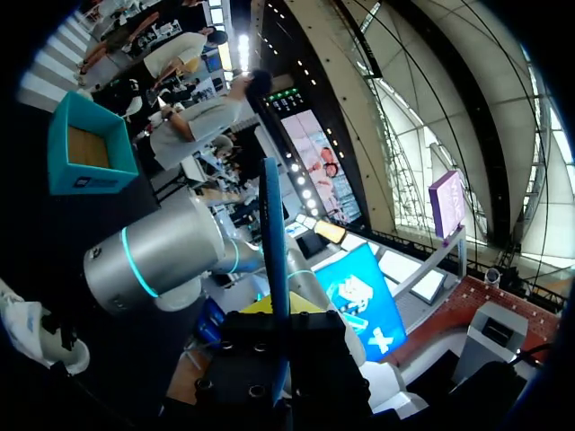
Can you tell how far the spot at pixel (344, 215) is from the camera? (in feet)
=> Roughly 21.8 feet.
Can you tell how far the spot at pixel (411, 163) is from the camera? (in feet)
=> Roughly 16.6 feet.
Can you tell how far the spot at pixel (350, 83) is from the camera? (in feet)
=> Roughly 16.3 feet.
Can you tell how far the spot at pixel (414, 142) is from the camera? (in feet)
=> Roughly 15.0 feet.
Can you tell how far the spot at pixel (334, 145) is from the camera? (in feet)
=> Roughly 21.4 feet.
